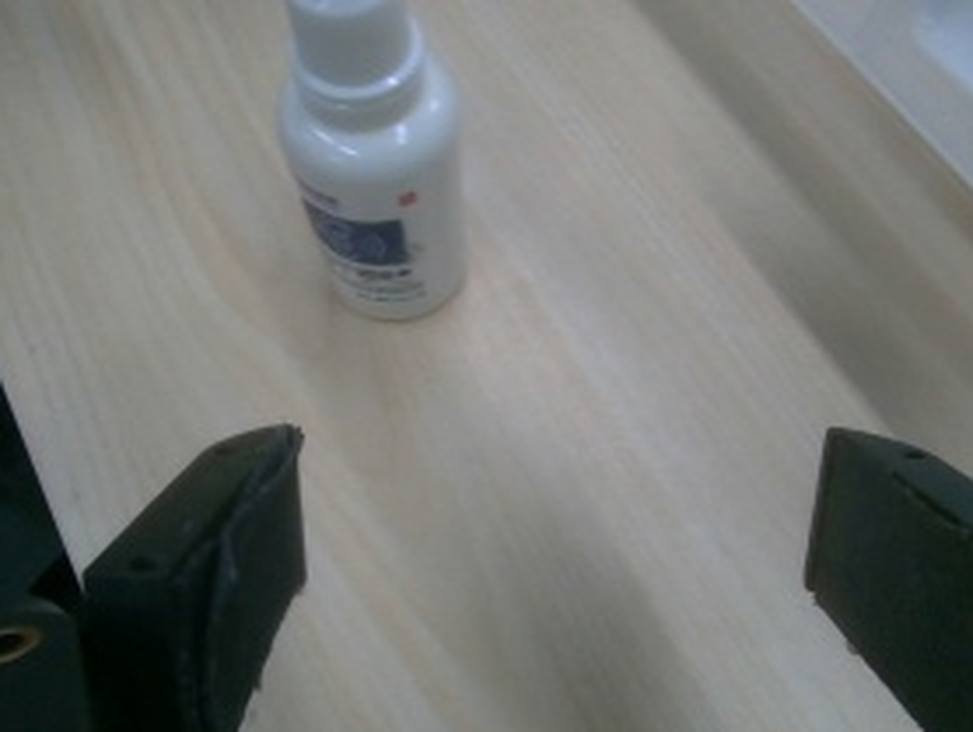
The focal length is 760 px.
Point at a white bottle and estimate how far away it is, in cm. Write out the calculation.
Position in the image: (369, 117)
Edge pixels: (289, 162), (457, 153)
Apparent size = √((457 - 289)² + (162 - 153)²) = 168 px
Real size ≈ 2.8 cm
Depth = focal length · real size / apparent size = 760 · 2.8 / 168 = 12.7 cm
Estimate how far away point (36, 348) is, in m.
0.17
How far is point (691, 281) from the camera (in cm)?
17.1
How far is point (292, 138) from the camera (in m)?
0.12
